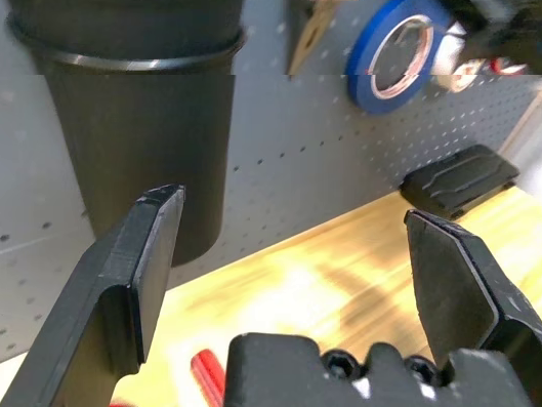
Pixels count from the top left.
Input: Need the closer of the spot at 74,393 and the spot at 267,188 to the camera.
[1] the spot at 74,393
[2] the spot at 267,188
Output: 1
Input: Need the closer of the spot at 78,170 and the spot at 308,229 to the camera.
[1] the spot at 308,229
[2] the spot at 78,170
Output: 2
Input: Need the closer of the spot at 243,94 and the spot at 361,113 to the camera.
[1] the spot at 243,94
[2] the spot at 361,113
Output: 1
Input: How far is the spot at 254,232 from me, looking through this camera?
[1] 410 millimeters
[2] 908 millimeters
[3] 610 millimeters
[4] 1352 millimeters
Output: 1
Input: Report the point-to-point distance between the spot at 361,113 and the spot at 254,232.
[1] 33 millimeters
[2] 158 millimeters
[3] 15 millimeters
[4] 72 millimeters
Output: 2
